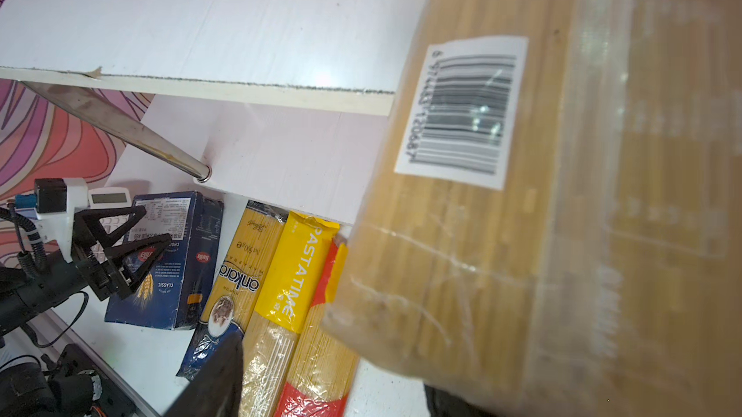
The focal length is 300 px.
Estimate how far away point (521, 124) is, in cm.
7.5
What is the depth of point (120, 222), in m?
0.47
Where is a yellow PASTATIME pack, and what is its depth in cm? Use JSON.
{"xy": [299, 260], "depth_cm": 45.1}
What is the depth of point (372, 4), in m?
0.13
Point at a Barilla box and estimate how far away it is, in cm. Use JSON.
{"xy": [164, 305], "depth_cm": 44.3}
